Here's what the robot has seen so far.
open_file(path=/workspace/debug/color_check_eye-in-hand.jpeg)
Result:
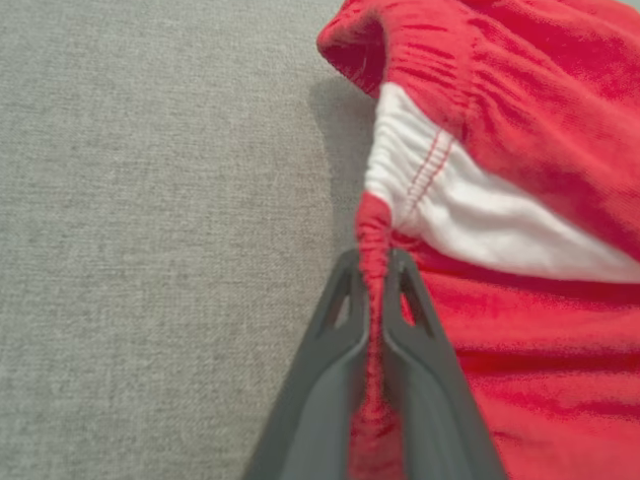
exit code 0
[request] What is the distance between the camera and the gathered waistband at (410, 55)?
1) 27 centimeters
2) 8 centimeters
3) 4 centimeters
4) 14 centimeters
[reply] 4
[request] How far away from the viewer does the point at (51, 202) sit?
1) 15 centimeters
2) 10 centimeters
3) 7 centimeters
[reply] 1
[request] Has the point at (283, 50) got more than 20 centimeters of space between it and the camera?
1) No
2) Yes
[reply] 2
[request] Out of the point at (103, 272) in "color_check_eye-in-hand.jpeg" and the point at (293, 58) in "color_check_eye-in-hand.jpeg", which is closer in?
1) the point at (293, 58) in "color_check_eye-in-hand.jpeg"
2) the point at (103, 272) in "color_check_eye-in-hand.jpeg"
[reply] 2
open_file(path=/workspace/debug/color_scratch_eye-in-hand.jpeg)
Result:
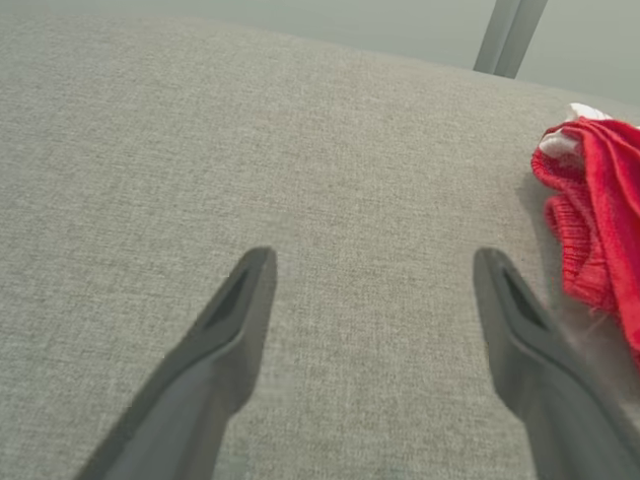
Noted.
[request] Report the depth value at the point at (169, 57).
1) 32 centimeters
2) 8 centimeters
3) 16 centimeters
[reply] 1
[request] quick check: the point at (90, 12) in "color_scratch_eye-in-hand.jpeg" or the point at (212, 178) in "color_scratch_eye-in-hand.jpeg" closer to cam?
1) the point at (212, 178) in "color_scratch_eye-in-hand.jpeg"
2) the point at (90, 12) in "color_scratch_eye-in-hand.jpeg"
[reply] 1
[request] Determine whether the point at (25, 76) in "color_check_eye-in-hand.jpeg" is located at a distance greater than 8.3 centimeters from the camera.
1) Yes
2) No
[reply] 1
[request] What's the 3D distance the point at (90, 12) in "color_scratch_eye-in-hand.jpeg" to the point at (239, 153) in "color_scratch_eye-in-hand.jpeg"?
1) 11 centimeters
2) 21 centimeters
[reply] 2
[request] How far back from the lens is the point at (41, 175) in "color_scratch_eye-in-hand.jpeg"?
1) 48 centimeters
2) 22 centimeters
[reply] 2
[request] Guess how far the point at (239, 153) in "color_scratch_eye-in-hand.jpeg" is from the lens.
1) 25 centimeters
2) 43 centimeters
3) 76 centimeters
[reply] 1
